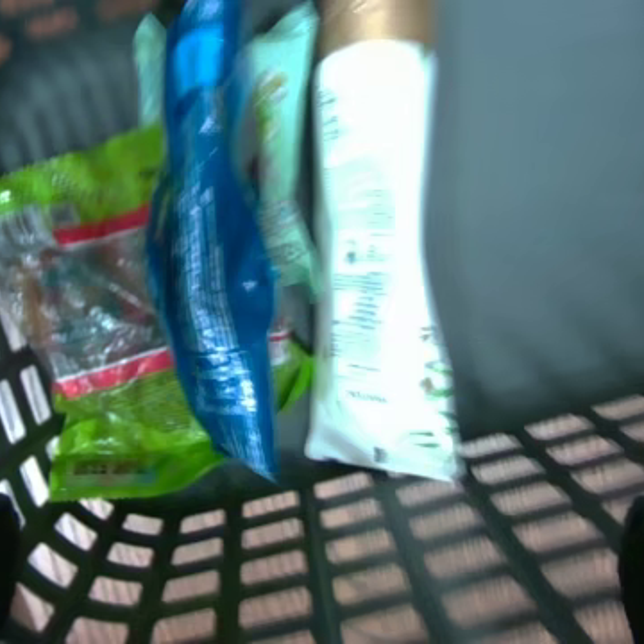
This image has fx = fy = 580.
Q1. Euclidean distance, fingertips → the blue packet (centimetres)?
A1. Roughly 12.1 cm.

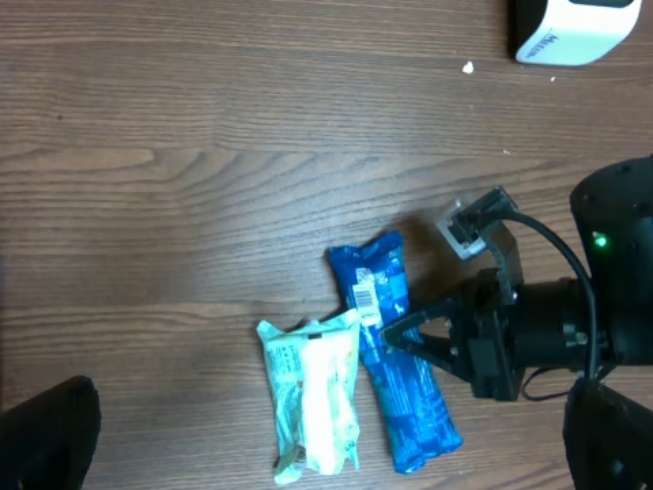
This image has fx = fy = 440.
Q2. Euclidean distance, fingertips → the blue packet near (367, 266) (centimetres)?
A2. Roughly 25.8 cm.

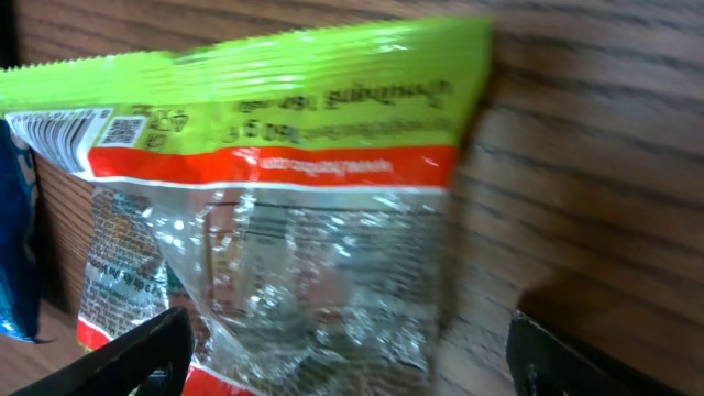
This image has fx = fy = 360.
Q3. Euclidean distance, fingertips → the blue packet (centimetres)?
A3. Roughly 18.1 cm.

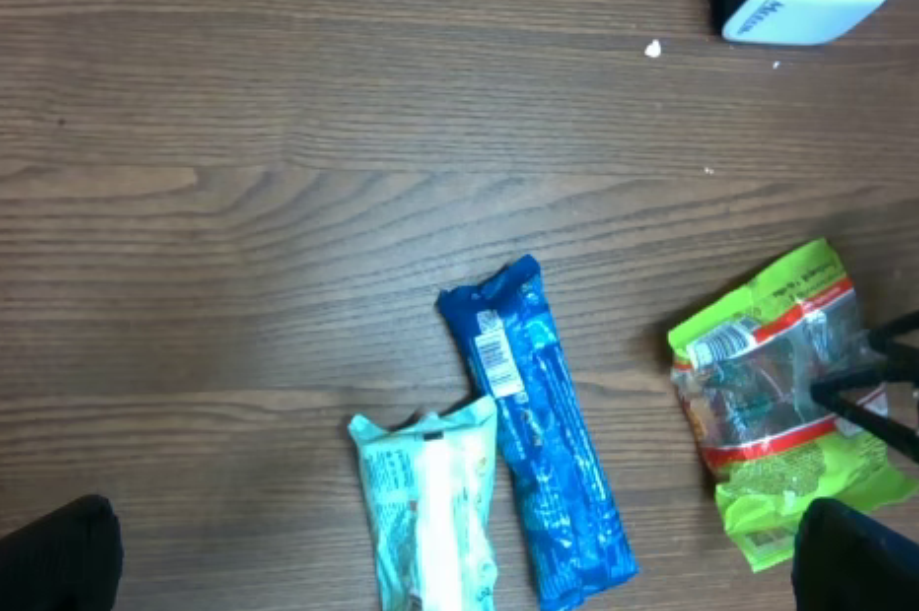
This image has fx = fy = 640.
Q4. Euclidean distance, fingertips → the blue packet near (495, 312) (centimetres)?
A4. Roughly 26.2 cm.

